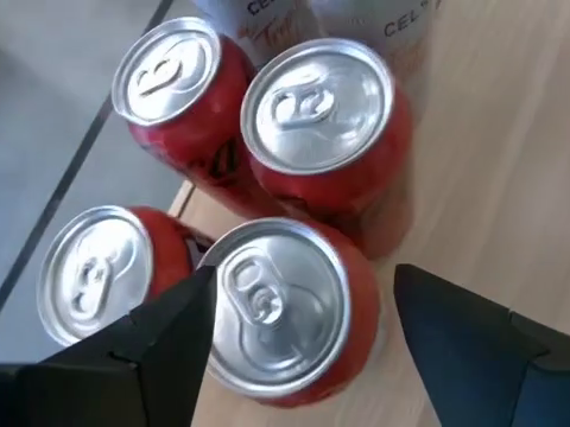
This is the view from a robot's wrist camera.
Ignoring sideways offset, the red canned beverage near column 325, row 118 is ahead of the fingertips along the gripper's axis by 4 cm.
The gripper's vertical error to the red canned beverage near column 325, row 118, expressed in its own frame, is 4 cm up.
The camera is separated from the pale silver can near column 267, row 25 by 20 cm.
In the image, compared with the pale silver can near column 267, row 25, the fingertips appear lower.
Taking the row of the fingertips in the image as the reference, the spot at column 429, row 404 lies below it.
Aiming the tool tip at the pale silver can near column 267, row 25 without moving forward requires 1 cm to the left and 8 cm up.
